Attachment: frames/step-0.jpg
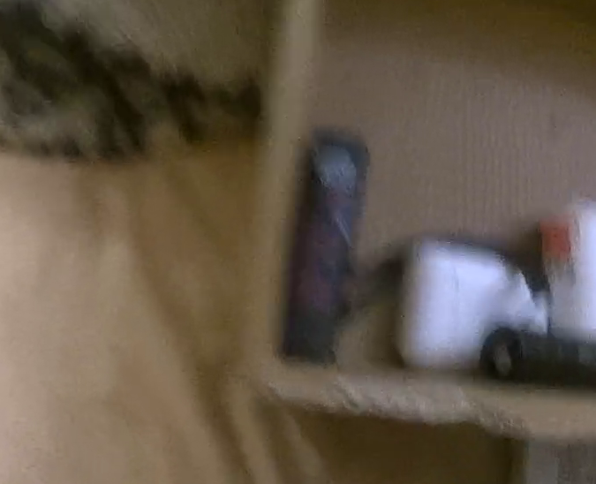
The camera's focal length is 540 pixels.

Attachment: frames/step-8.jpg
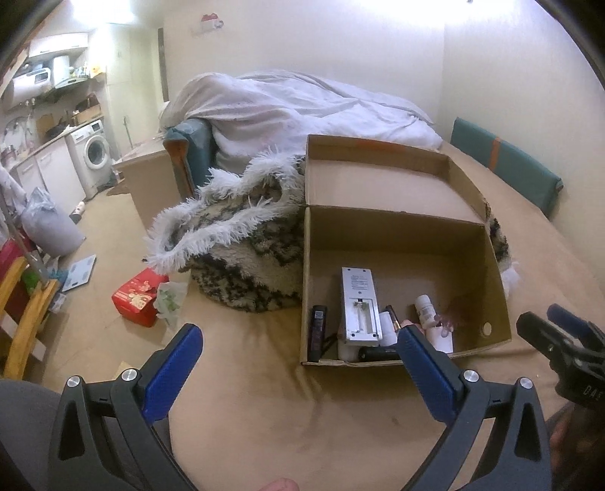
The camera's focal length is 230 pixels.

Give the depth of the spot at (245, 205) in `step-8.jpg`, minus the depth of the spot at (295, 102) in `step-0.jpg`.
25.7 cm
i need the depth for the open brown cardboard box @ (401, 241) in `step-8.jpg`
approx. 33.5 cm
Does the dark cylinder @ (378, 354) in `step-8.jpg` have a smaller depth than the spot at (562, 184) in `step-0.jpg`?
nope
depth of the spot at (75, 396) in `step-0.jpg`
approx. 16.4 cm
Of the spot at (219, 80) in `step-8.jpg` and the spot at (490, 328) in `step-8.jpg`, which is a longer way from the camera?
the spot at (219, 80) in `step-8.jpg`
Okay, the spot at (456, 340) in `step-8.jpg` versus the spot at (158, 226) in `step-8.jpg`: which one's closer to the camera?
the spot at (456, 340) in `step-8.jpg`
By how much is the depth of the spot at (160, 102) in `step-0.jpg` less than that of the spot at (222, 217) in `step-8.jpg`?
14.8 cm
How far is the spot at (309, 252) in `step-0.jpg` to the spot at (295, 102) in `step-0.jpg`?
approx. 9.0 cm
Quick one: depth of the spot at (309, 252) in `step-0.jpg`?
approx. 17.9 cm
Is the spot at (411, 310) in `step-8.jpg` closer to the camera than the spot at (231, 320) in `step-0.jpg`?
nope
